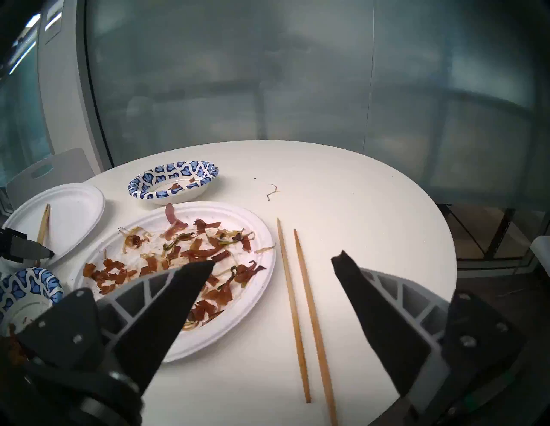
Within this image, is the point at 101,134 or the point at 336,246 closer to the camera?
the point at 336,246

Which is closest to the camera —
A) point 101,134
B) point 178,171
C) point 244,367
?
point 244,367

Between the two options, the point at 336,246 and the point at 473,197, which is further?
the point at 473,197

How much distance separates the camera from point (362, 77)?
0.719 meters

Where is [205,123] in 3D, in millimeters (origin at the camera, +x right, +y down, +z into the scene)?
(-308, -391, 941)

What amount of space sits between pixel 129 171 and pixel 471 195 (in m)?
1.409

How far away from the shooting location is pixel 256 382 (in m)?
0.140

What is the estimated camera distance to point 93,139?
0.998 meters

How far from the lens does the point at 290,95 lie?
2.661 ft

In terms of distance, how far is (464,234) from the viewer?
3.842 ft

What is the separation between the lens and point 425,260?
0.235 meters

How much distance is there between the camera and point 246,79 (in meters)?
0.809

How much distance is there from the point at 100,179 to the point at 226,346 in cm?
65.2

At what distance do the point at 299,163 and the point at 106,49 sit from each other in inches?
44.91

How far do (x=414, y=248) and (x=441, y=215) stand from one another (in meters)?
0.121

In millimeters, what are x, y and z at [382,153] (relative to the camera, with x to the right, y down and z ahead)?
(465, -231, 847)

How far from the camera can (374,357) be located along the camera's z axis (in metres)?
0.149

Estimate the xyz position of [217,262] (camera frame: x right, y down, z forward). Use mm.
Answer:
(-68, 67, 254)

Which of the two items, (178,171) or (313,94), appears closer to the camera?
(178,171)

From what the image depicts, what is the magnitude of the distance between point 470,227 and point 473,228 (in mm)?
20

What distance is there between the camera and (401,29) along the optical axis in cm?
59.4

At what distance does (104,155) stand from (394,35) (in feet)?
4.941

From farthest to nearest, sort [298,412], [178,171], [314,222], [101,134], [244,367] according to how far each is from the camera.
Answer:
[101,134] > [178,171] > [314,222] > [244,367] > [298,412]
